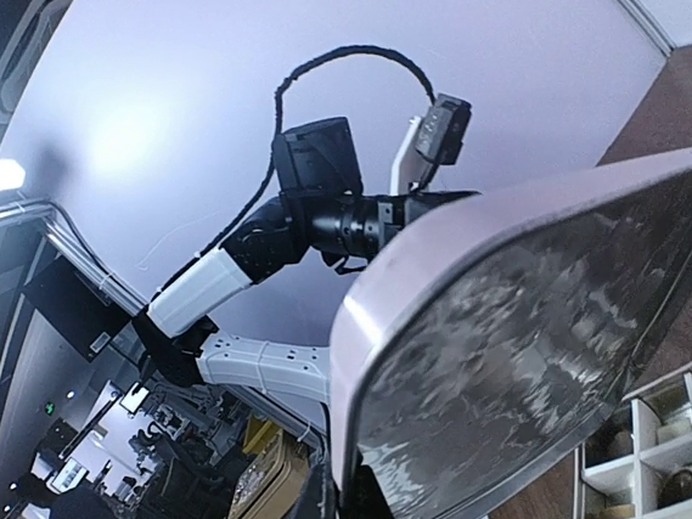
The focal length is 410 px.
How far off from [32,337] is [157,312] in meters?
4.072

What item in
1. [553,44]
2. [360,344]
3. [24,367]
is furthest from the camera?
[24,367]

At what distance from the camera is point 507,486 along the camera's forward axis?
0.571ft

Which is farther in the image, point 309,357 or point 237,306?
point 237,306

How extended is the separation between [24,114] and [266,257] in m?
0.651

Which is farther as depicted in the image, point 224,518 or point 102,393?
point 102,393

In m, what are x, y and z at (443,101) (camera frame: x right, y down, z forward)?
(0.072, -0.116, 0.282)

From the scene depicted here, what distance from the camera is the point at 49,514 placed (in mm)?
1621

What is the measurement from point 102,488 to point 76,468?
0.265 m

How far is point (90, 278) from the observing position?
66.6cm

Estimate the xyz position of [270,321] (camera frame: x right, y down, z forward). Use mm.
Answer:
(-130, 107, 701)

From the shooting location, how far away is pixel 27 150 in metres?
0.615

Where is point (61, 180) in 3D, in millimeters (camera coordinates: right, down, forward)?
(-528, -148, 631)

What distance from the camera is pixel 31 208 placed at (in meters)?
0.582

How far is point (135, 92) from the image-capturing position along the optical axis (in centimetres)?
59.4

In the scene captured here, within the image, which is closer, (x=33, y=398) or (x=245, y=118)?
(x=245, y=118)

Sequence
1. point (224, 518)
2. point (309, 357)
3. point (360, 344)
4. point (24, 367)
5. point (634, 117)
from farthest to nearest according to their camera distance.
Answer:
point (24, 367) > point (224, 518) > point (634, 117) > point (309, 357) > point (360, 344)

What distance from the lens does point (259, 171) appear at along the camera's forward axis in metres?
0.630

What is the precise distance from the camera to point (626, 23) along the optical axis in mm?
555

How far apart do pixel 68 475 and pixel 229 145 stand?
3221 mm

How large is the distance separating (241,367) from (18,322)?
385.4cm

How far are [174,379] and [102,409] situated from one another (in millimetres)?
3363

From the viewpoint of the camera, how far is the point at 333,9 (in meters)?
0.564
